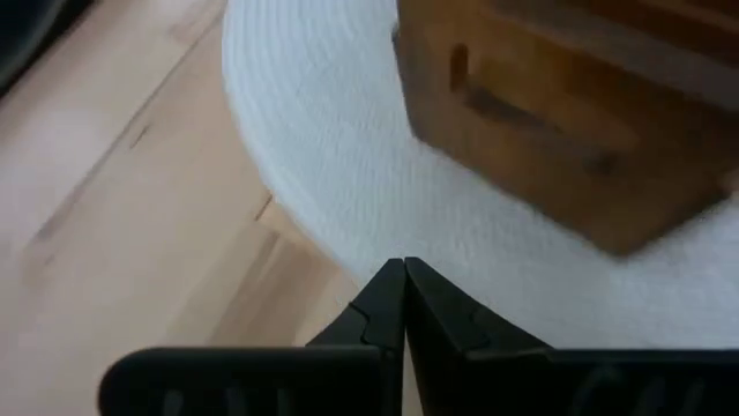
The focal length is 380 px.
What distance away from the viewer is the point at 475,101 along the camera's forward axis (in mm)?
106

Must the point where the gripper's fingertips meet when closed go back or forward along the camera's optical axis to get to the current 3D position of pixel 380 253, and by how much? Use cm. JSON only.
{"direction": "forward", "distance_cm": 2.3}

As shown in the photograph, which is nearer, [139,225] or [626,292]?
[626,292]

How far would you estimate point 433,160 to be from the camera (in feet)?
0.464

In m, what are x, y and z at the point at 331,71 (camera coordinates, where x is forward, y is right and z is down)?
(0.167, -0.018, -0.063)

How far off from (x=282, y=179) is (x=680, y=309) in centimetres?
14.0

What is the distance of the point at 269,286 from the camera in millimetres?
140

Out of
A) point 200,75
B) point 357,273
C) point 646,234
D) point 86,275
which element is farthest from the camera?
point 200,75

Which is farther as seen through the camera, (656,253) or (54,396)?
(54,396)

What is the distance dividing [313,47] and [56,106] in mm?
154

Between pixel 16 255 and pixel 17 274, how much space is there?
0.033 ft

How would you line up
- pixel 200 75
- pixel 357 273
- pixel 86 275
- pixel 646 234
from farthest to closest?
pixel 200 75 > pixel 86 275 > pixel 357 273 > pixel 646 234

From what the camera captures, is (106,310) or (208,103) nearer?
(106,310)

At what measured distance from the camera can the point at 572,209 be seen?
4.43 inches

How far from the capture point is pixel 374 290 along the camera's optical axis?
82mm

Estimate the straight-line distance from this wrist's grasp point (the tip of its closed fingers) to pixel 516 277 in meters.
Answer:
0.038

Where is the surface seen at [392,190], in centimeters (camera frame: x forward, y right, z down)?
(14.1, 0.7, -0.8)

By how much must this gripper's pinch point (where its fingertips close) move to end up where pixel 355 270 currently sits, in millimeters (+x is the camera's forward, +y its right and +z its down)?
(24, -16, 2)

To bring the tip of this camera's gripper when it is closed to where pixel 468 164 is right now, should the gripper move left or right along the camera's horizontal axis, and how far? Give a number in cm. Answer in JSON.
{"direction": "right", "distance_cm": 2.4}

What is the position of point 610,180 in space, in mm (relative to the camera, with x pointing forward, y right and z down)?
(94, 60, -8)

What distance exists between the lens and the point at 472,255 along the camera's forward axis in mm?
125

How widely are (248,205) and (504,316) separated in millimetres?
106

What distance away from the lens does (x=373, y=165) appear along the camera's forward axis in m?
0.146

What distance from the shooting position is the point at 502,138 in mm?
110

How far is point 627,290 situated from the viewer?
111mm

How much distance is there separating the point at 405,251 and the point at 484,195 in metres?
0.034
